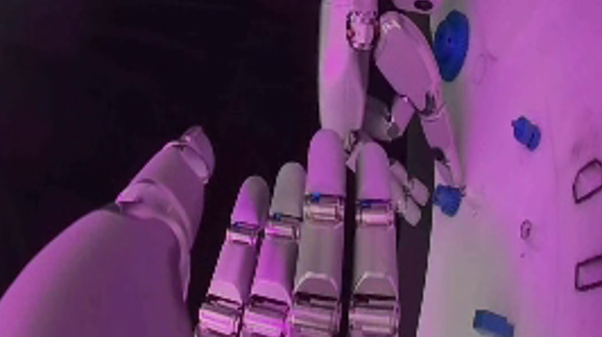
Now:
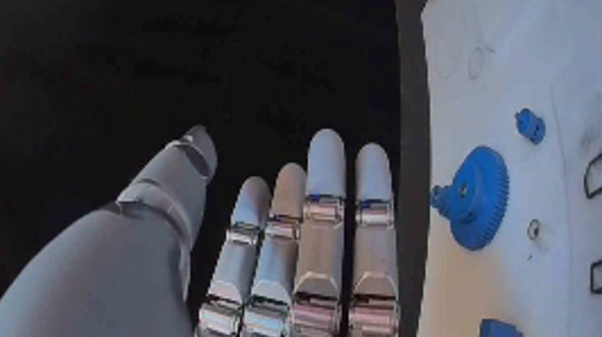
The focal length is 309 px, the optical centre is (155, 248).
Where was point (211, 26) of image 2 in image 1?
[221, 19]
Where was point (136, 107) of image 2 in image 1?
[148, 99]
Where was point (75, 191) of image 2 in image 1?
[87, 180]
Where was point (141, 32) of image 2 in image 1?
[152, 25]
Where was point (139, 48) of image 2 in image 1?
[150, 41]
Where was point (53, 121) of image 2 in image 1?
[64, 111]
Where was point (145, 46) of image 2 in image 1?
[156, 38]
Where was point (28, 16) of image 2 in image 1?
[39, 7]
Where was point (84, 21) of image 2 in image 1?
[96, 13]
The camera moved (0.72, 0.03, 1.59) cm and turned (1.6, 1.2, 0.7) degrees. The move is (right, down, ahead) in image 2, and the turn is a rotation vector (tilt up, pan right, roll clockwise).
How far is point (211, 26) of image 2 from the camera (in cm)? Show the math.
In image 1: (221, 19)
Lens distortion: too large to triangulate
Estimated depth ~ 67.7 cm
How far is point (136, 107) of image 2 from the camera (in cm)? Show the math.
In image 1: (148, 99)
Lens distortion: too large to triangulate
Estimated depth ~ 68.9 cm
